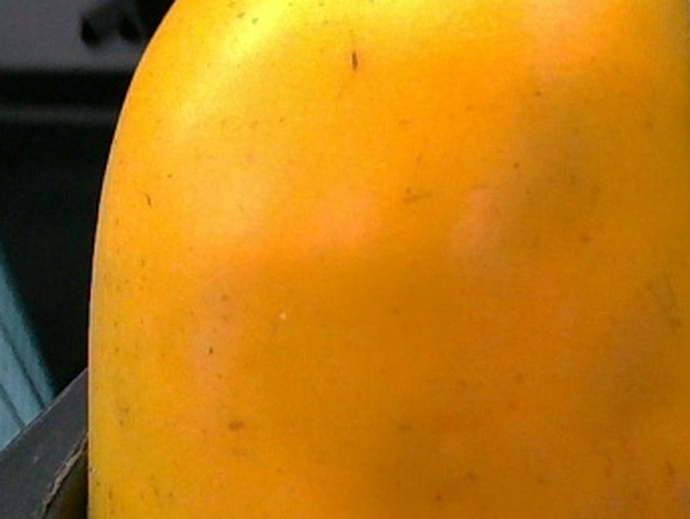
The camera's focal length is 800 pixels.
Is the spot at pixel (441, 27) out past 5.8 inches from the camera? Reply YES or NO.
NO

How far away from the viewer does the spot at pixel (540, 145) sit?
2.4 inches

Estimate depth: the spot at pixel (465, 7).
2.4 inches

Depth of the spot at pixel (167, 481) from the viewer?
2.6 inches

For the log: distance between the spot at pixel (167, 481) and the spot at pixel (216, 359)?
0.4 inches

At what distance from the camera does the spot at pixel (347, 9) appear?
2.4 inches

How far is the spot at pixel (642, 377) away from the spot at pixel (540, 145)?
0.8 inches

